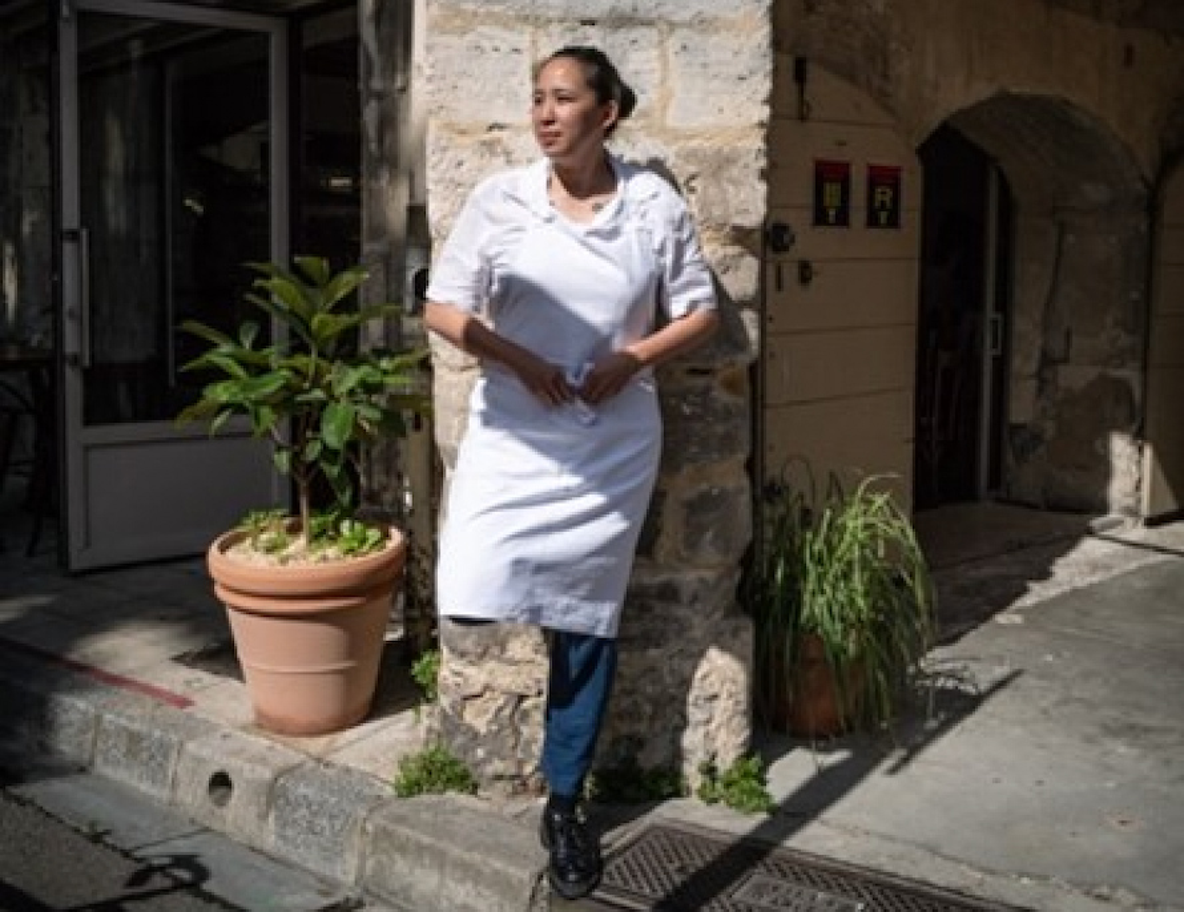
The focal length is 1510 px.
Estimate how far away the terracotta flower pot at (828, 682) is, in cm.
429.7
